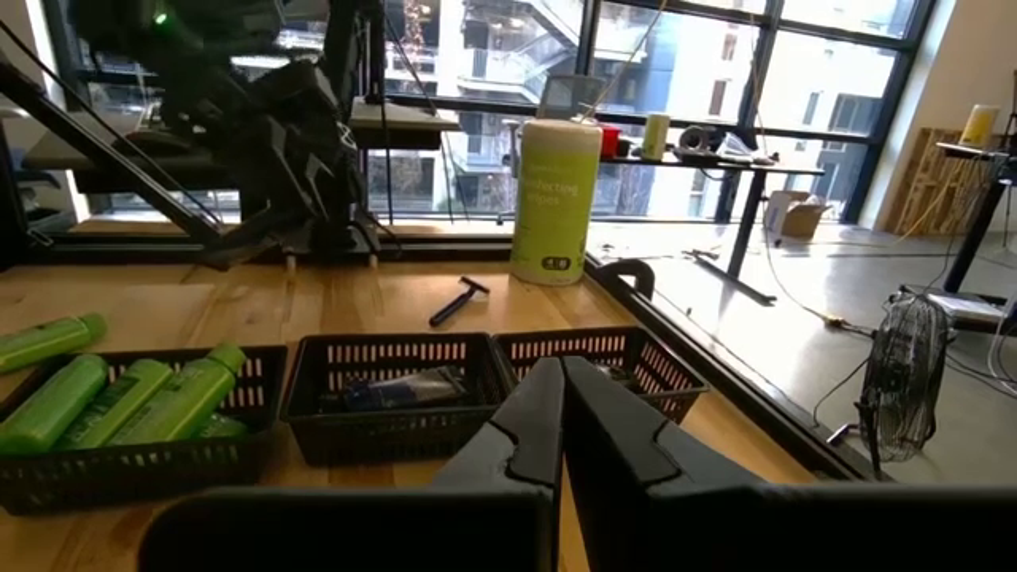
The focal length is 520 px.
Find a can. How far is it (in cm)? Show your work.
Position in the image: (556, 202)
Endpoints: (548, 285), (563, 119)
Span in the image = sqrt((563 - 548)^2 + (285 - 119)^2) = 167 px
Real span: about 21.6 cm
Distance = focal length * real span / span in the image = 520 * 21.6 / 167 = 67.3 cm
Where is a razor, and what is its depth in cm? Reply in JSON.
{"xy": [458, 299], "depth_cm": 61.6}
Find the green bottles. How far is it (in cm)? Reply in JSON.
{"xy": [135, 402], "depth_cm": 32.7}
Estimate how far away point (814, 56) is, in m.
4.024
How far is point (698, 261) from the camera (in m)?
3.534
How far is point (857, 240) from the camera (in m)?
4.551
